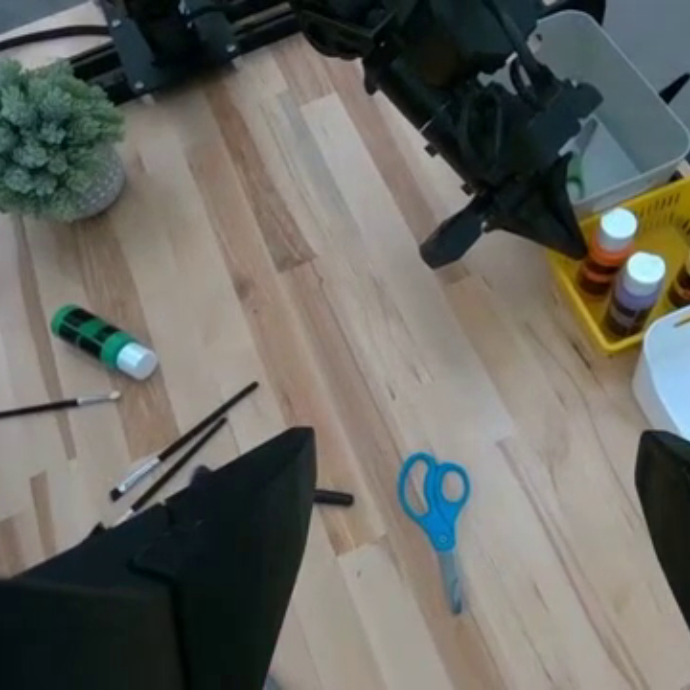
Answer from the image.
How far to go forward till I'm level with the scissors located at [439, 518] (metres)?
0.314
